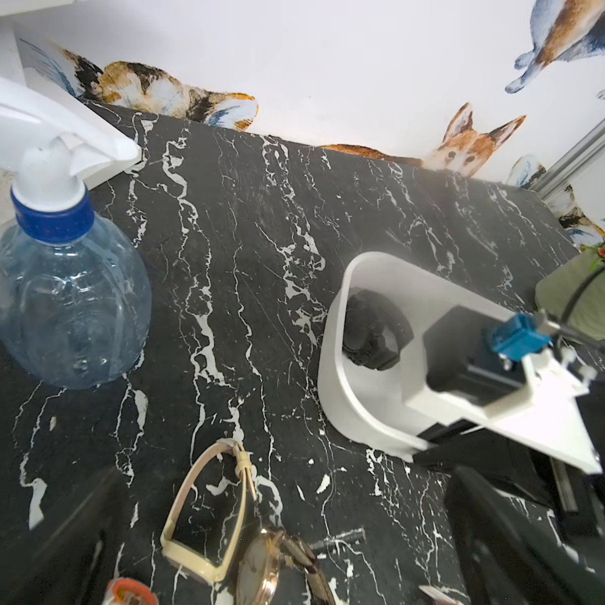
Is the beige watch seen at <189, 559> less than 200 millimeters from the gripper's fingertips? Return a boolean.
true
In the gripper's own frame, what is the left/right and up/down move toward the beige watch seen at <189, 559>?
left by 53 millimeters; down by 115 millimeters
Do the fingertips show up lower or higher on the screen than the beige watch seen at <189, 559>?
higher
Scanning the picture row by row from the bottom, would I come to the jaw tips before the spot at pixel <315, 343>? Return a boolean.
true
